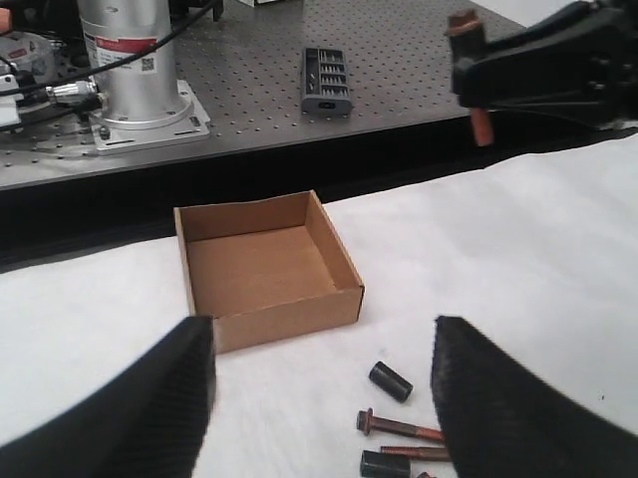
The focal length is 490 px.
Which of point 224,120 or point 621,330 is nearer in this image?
point 621,330

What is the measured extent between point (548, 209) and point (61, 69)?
0.663 m

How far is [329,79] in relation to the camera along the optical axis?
2.334 ft

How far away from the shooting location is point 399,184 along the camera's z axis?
0.682 metres

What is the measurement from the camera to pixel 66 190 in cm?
52.7

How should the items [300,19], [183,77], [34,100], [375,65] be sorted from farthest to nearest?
[300,19] > [375,65] > [183,77] > [34,100]

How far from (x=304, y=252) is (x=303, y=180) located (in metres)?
0.143

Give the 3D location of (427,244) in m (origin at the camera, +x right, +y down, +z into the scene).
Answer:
(0.124, 0.031, 0.569)

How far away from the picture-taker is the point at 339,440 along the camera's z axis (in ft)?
1.256

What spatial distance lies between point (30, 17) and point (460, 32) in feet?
2.186

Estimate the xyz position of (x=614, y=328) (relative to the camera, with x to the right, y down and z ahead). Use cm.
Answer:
(29.2, 11.0, 49.3)

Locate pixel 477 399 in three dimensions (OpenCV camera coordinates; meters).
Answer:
(0.029, 0.034, 0.092)

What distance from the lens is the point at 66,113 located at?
1.915ft

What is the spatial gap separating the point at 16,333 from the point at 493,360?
0.460 metres

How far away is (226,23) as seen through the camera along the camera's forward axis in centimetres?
91.4

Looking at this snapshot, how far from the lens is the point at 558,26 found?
0.774 ft

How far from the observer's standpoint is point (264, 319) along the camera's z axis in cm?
42.0

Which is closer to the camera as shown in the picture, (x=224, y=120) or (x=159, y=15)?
(x=159, y=15)

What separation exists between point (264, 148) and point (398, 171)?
0.211m

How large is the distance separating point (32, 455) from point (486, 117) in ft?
0.724

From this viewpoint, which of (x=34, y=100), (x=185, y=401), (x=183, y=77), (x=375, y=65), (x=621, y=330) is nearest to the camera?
(x=185, y=401)

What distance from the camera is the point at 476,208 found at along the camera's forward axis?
2.068 feet

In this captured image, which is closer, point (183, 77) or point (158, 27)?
point (158, 27)
